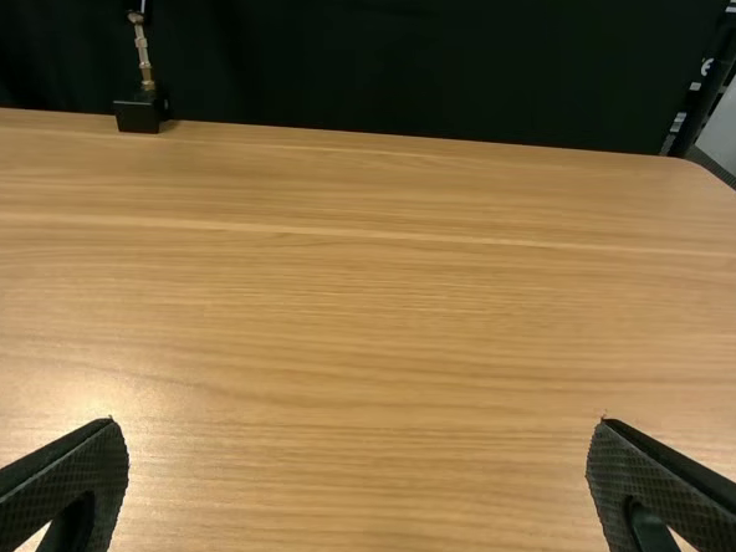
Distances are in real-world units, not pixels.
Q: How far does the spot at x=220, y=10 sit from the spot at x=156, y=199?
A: I'd say 40.8 centimeters.
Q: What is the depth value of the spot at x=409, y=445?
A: Looks like 25.9 centimeters.
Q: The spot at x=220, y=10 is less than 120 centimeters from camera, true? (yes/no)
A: yes
